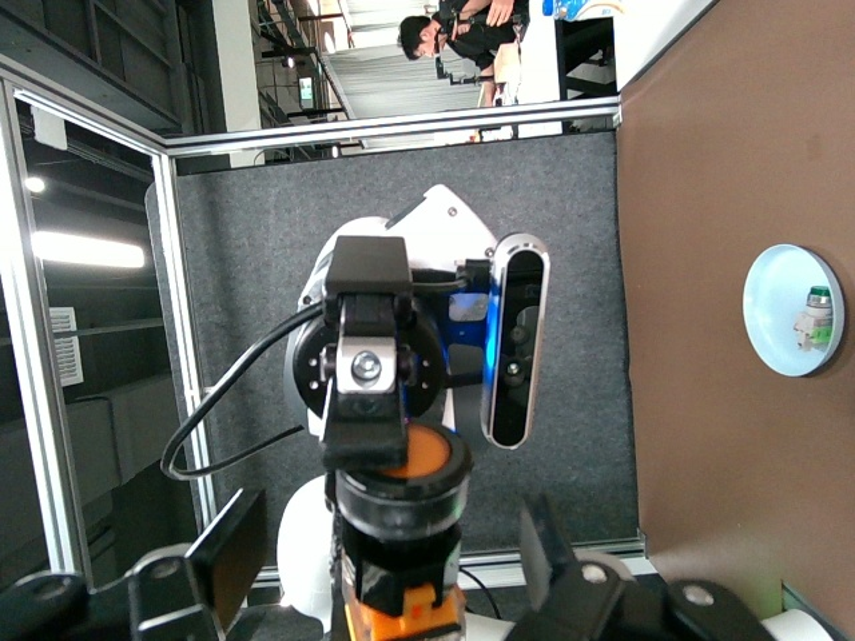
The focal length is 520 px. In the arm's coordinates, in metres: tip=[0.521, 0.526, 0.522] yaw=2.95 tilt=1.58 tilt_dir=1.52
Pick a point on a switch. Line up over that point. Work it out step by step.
Switch: pixel (428, 453)
Spot straight below the gripper: (396, 511)
Gap right in the image ≈ -0.024 m (measured parallel to the ground, though from here the point appears right of the landing spot)
Gap up in the image ≈ 0.009 m
Image right, in the arm's axes = (cos(yaw), sin(yaw)) = (cos(2.95), sin(2.95)) = (-0.982, 0.190)
Image up, in the arm's axes = (-sin(yaw), cos(yaw)) = (-0.190, -0.982)
Move = gap right × image right + gap up × image up = -0.024 × (-0.982, 0.190) + 0.009 × (-0.190, -0.982) = (0.022, -0.013) m
New position = tip + move = (0.521, 0.526) + (0.022, -0.013) = (0.543, 0.513) m
Length of the move = √(0.022² + (-0.013)²) = 0.026 m
Lined up before the move (within 0.02 m)? 0.026 ≥ 0.02, so no
